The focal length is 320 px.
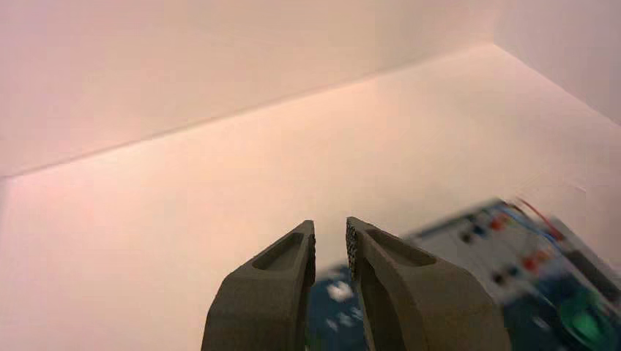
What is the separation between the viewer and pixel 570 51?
0.677m

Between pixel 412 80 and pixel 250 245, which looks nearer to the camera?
pixel 250 245

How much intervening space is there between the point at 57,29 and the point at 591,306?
741 millimetres

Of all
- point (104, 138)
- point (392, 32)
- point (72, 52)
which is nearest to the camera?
point (72, 52)

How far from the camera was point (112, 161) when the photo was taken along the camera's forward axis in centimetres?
59.2

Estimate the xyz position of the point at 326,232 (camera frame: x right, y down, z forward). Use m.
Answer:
(0.027, 0.088, 0.496)

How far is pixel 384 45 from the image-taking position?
698 mm

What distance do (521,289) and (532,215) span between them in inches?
8.37

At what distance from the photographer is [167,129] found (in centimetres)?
62.7

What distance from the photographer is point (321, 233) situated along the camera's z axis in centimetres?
49.6

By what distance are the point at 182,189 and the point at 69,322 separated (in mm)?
239

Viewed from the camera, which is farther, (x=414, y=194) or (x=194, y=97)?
(x=194, y=97)

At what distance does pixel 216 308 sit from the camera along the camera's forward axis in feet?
0.232

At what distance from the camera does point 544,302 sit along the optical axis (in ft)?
1.124

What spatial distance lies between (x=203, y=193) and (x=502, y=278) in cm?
45.1

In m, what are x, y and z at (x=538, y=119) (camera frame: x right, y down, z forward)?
(0.473, -0.119, 0.648)

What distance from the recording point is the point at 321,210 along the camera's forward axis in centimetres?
52.1
